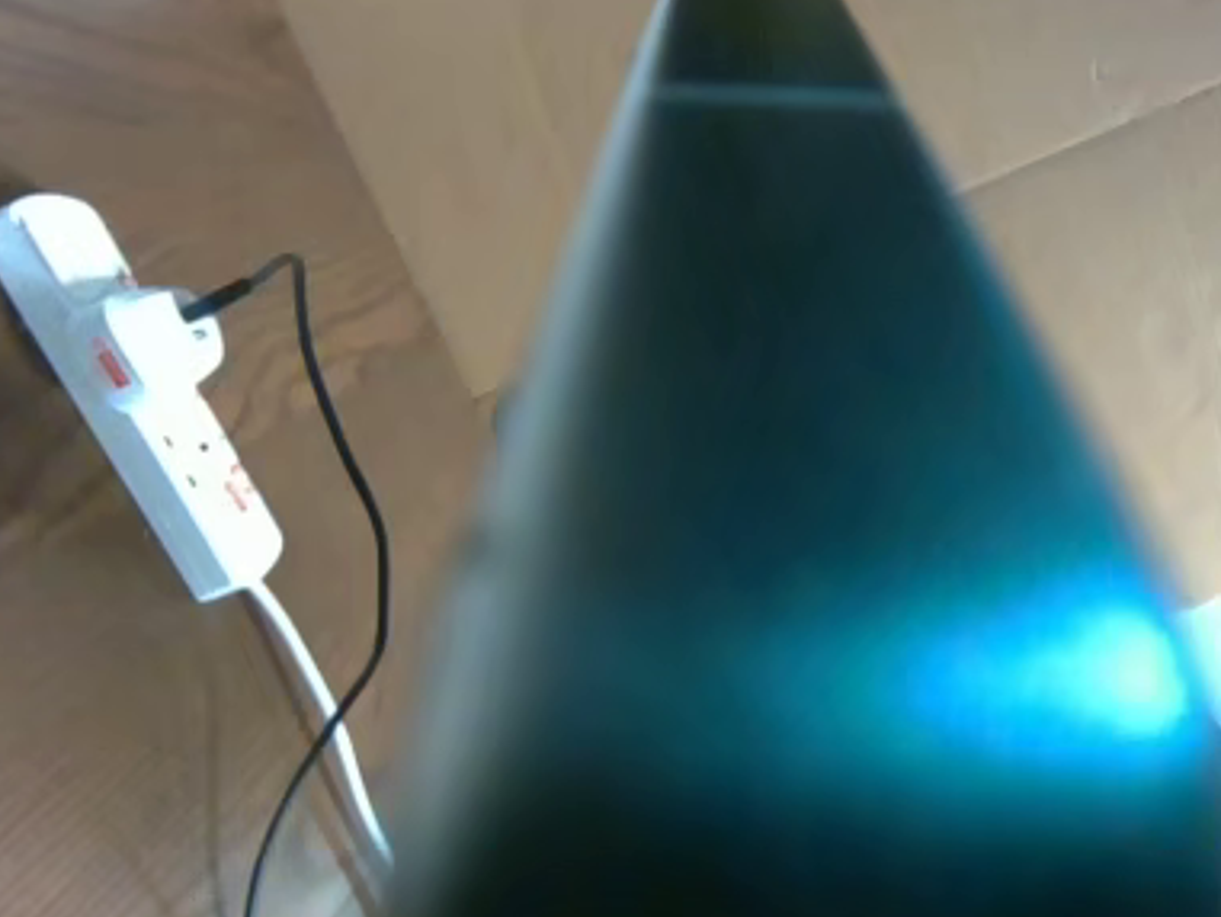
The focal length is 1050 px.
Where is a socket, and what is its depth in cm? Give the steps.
Position in the image: (136, 357)
Opposite edges: (39, 194), (271, 566)
Apparent span = sqrt((271 - 39)^2 + (566 - 194)^2) = 438 px
Actual span: about 20.4 cm
Depth = focal length * actual span / apparent span = 1050 * 20.4 / 438 = 48.9 cm
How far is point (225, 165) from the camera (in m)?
0.686
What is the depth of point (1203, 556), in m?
0.877
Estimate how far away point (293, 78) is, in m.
0.823
